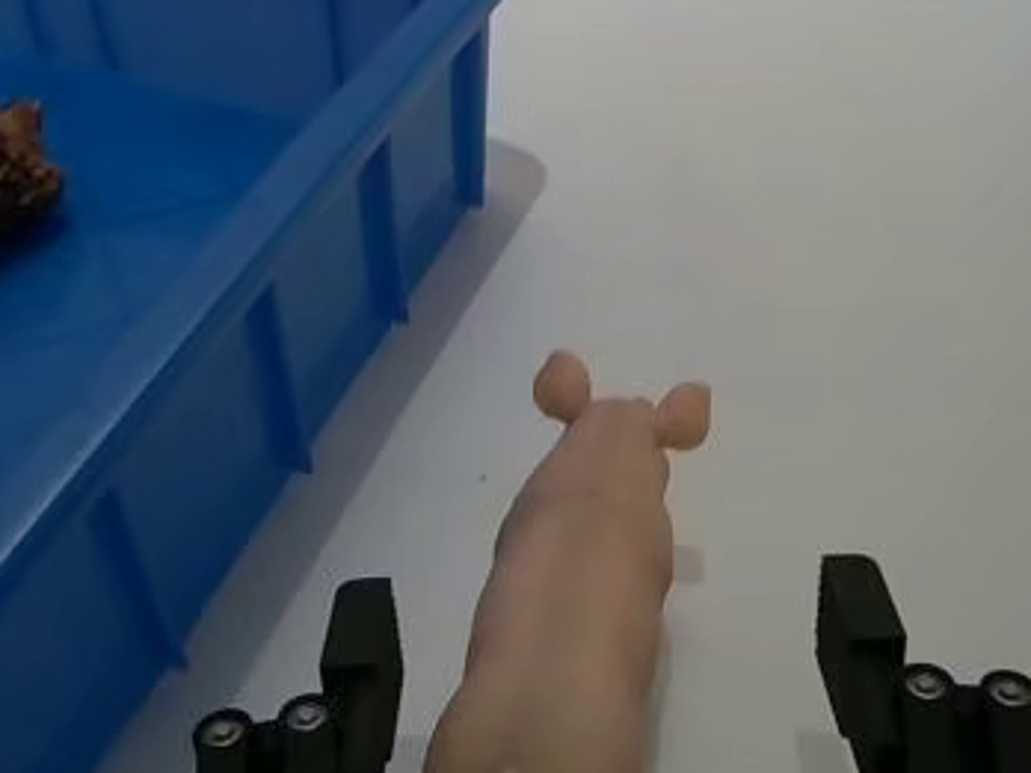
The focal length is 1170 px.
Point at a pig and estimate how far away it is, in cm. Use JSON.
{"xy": [555, 697], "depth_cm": 15.5}
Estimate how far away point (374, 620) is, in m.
0.16
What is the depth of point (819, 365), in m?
0.28
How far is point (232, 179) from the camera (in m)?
0.30
